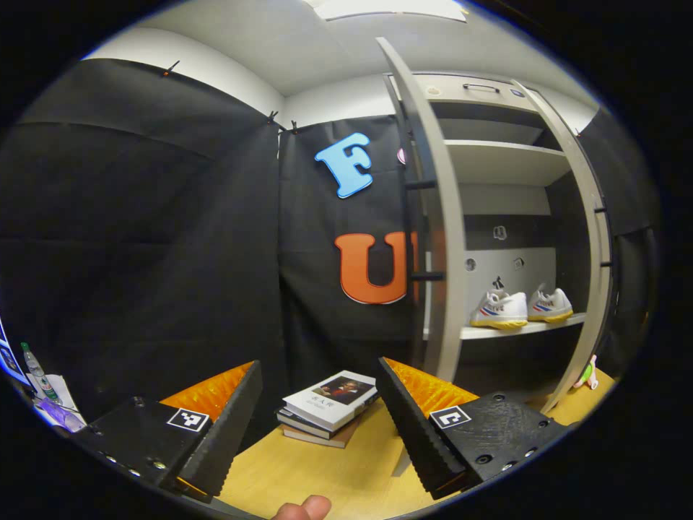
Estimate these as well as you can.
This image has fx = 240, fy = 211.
[request] Which sits further from the lens, the spot at (317, 392) or the grey shoe cabinet @ (498, 162)?
[reply] spot at (317, 392)
[request] how far away is the spot at (317, 227) from the camera in this shot
I need it in cm. Number only.
[reply] 87.6
[request] Is the gap between the camera and the spot at (208, 353) smaller than 20 cm?
[reply] no
